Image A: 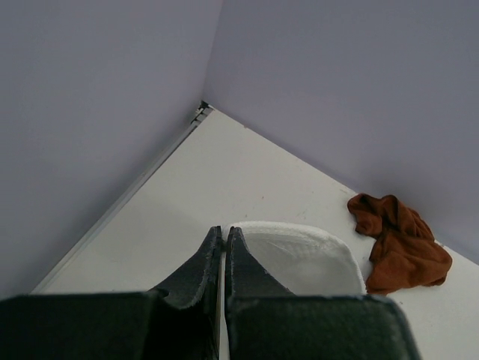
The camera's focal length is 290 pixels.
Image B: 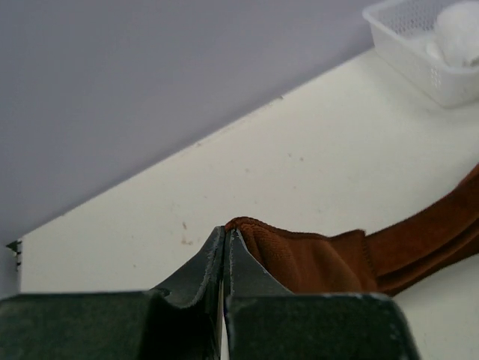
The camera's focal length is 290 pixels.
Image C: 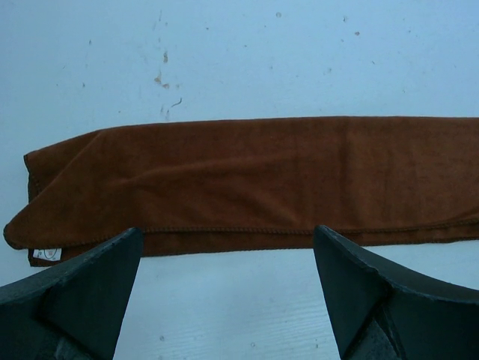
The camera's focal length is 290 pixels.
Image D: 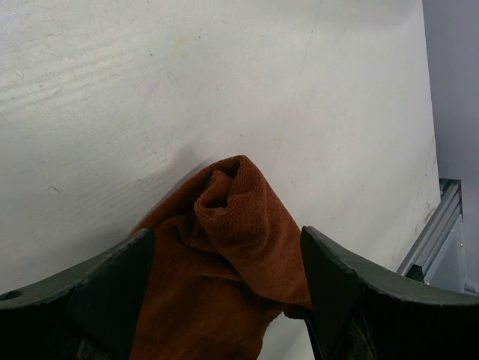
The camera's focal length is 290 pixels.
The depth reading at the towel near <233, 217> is 16 cm.
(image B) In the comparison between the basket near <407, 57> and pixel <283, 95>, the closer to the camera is the basket near <407, 57>.
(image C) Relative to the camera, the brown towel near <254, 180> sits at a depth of 33 cm.
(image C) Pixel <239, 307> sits 30 cm from the camera.
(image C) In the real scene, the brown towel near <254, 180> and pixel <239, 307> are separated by 14 cm, point to point.
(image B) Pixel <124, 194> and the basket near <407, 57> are 65 cm apart.
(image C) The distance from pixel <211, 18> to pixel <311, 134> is 21 cm.
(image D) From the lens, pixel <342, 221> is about 31 cm away.
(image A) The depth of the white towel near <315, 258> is 20 cm.
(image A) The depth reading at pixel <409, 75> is 50 cm.
